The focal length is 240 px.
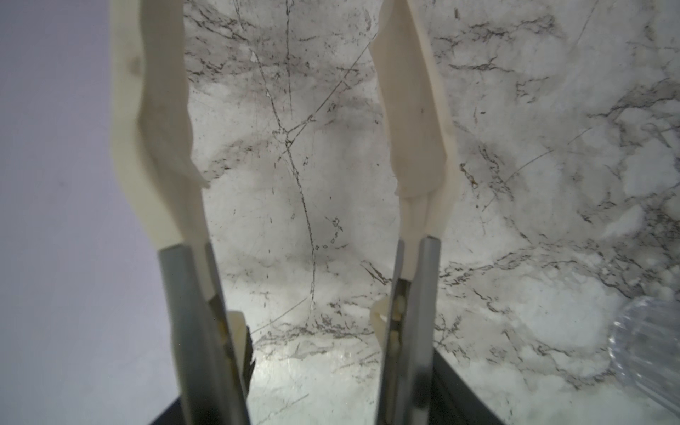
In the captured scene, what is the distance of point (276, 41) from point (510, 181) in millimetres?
167

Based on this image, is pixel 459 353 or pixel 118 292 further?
pixel 459 353

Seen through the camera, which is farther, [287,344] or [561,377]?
[561,377]

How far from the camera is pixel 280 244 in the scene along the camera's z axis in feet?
0.44

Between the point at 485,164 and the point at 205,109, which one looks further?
the point at 485,164

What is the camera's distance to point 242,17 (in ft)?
0.41

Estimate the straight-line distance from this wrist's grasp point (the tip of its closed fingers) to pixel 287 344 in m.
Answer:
0.06

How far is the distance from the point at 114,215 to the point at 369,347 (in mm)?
153

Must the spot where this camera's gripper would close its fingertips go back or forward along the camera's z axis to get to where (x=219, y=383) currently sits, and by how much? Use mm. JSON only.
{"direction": "back", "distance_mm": 44}

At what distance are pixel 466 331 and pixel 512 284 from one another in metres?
0.04

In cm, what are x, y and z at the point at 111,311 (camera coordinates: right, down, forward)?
(-10.7, 4.9, 11.7)

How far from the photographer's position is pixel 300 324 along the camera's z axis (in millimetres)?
138

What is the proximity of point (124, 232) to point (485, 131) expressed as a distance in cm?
21.2

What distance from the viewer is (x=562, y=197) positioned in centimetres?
16.6

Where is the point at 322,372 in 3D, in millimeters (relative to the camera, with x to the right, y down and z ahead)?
(-4, 94, 141)

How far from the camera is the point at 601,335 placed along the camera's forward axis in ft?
0.58

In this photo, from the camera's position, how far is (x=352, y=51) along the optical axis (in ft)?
0.45

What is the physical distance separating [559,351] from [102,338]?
284mm

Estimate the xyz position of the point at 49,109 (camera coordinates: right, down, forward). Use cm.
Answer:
(-12.9, -4.1, 10.9)

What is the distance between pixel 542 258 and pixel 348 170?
0.15 metres

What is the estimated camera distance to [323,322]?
0.459 feet

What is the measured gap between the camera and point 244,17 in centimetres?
12.6

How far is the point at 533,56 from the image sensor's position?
0.16 metres

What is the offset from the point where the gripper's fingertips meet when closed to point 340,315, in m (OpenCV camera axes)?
(0.008, 0.011, 0.047)

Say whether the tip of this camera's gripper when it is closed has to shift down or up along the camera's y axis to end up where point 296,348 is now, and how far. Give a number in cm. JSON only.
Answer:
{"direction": "down", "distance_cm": 2.8}
